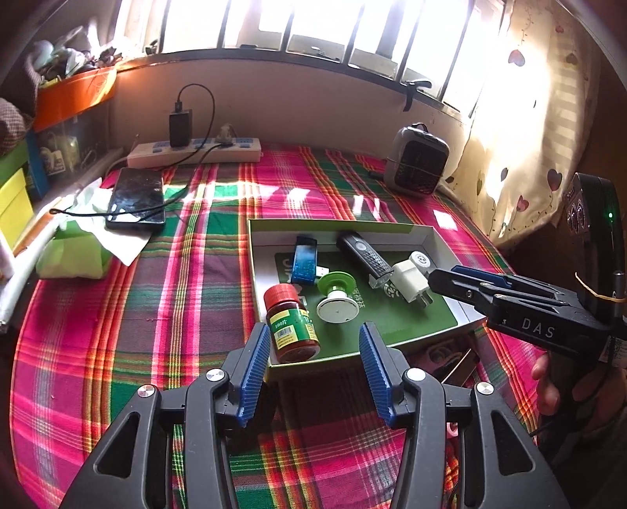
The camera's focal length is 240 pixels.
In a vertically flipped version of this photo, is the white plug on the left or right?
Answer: Right
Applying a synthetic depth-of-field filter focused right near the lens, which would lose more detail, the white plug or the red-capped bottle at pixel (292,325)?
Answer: The white plug
